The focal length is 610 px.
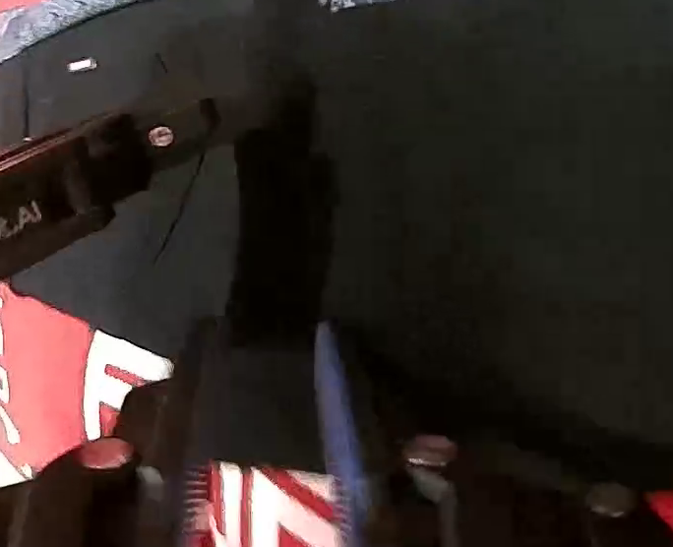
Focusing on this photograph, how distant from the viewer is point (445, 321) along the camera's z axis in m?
0.146

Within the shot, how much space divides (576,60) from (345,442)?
0.090 meters

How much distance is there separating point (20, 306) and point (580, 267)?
13.81 inches

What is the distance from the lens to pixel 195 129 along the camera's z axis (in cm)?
14.4

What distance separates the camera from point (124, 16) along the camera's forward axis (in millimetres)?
234

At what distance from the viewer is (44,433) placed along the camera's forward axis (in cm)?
35.2

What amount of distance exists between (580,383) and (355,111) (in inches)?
3.49

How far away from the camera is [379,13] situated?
146mm

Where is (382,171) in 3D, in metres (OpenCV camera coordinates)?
(0.012, -0.026, 0.155)

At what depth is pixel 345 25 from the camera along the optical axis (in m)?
0.154

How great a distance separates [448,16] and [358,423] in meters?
0.095

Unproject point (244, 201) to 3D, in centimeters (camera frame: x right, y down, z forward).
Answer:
(-2.9, -2.3, 19.0)

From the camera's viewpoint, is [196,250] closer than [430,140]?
No

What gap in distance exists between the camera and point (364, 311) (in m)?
0.161

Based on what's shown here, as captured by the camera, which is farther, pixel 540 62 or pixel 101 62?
pixel 101 62

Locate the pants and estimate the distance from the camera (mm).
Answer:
[671,203], 110 mm

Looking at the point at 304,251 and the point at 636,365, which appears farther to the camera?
the point at 304,251

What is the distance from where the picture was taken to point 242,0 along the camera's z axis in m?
0.183
